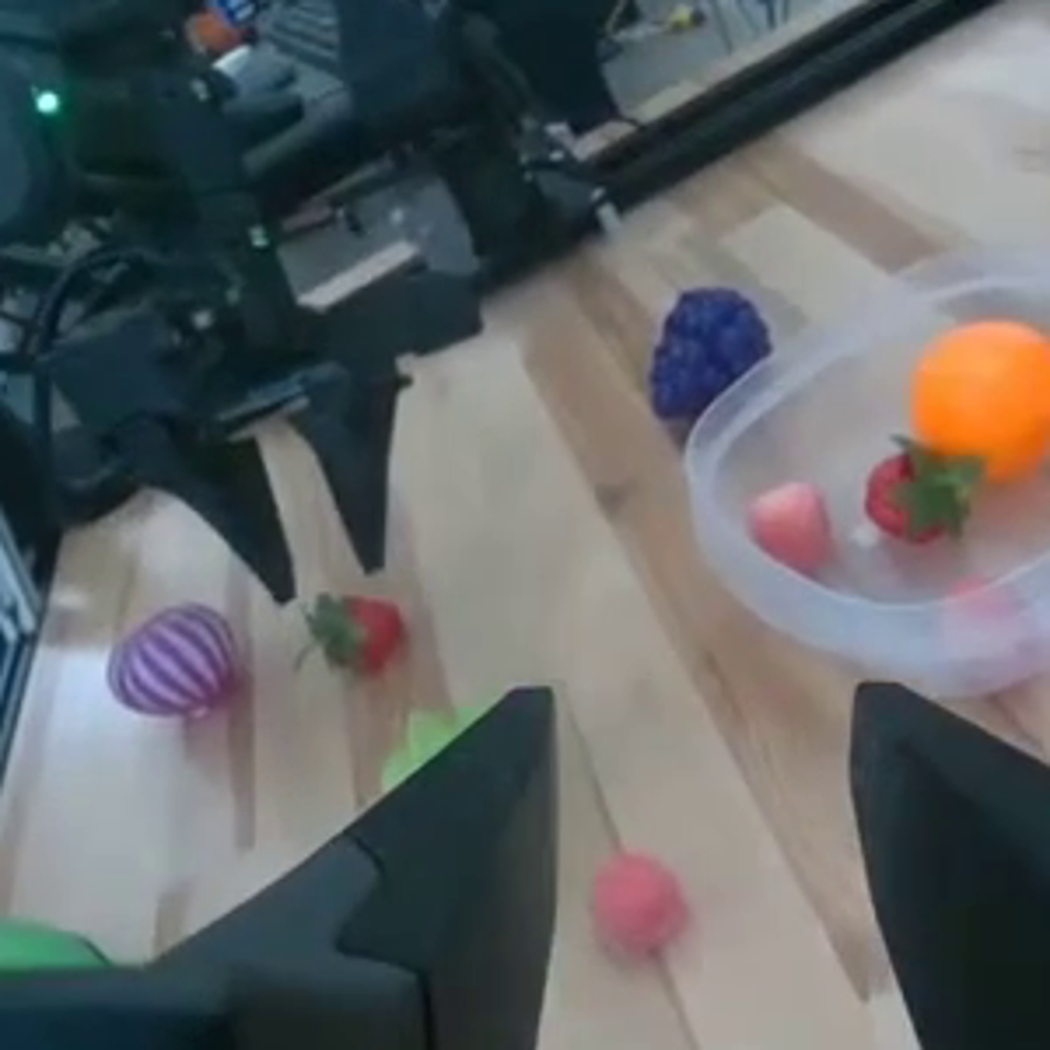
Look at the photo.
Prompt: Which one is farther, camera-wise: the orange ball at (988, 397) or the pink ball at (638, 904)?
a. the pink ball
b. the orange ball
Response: b.

